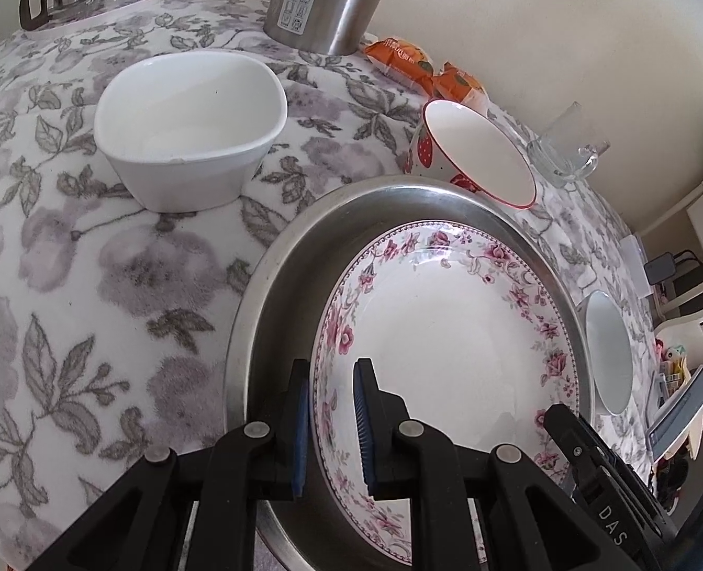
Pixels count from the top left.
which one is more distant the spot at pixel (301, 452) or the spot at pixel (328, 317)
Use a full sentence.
Seen from the camera, of the spot at pixel (301, 452) and the spot at pixel (328, 317) the further one is the spot at pixel (328, 317).
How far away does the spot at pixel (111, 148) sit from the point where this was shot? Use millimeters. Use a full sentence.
Looking through the camera, the spot at pixel (111, 148) is about 110 mm away.
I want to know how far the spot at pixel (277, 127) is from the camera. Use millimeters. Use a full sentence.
The estimated depth of the spot at pixel (277, 127) from the camera is 149 mm.
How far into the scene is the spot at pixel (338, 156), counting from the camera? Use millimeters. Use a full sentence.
The spot at pixel (338, 156) has a depth from the camera of 243 mm.
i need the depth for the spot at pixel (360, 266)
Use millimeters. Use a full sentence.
Seen from the camera, the spot at pixel (360, 266) lies at a depth of 144 mm.
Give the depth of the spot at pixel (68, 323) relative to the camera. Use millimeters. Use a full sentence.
Measured from the camera, the spot at pixel (68, 323) is 126 mm away.
